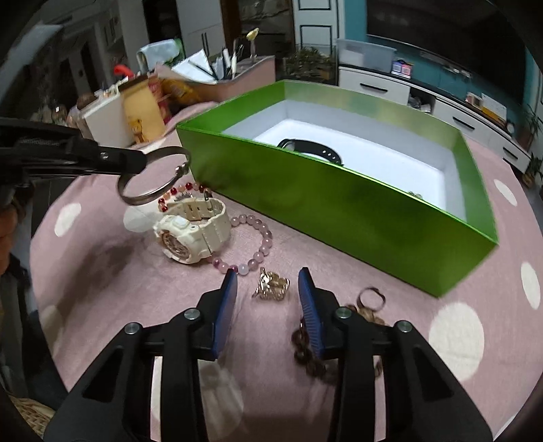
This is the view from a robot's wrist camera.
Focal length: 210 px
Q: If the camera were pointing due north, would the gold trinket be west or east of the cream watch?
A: east
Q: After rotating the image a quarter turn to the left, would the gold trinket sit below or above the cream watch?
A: above
